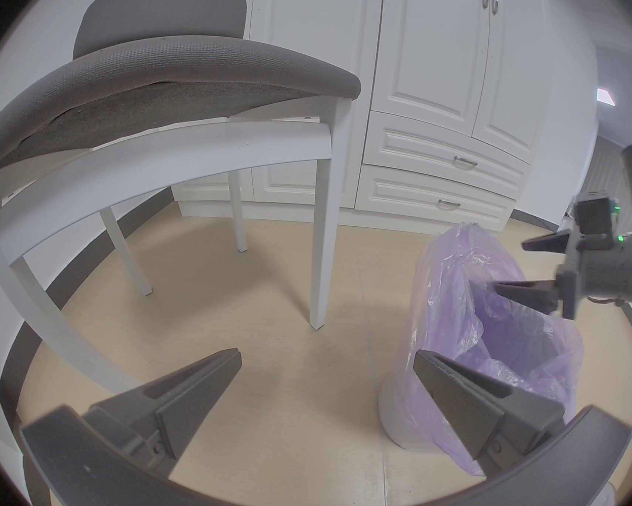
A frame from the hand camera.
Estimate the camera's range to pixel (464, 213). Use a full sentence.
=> As far as I can tell, pixel (464, 213) is 0.699 m from the camera.
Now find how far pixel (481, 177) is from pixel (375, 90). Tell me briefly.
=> The estimated distance from pixel (481, 177) to pixel (375, 90) is 0.535 m.
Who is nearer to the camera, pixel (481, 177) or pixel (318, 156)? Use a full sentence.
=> Looking at pixel (481, 177) and pixel (318, 156), what sits nearer the lens is pixel (318, 156).
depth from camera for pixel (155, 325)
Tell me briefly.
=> Looking through the camera, pixel (155, 325) is about 0.375 m away.
